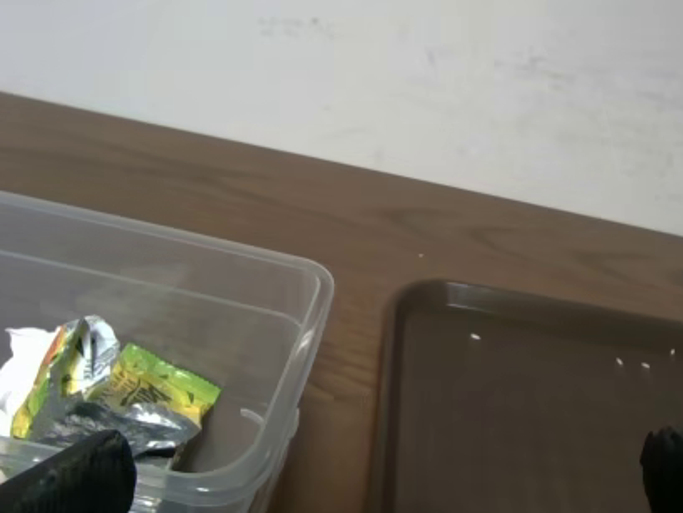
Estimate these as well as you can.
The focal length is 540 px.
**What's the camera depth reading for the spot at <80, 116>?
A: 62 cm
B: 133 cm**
A

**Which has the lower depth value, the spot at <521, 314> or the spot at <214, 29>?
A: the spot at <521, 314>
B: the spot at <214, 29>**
A

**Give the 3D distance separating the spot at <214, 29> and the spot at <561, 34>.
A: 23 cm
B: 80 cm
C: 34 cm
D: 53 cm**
C

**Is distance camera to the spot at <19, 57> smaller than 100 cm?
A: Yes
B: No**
A

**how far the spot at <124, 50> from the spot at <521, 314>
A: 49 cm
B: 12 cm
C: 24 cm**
A

